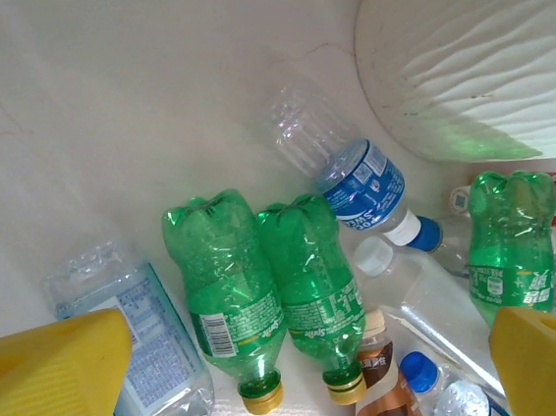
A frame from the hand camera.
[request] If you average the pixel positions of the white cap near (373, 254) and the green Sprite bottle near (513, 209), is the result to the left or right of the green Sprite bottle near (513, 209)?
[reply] Left.
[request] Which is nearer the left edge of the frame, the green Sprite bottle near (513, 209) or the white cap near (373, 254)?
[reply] The white cap.
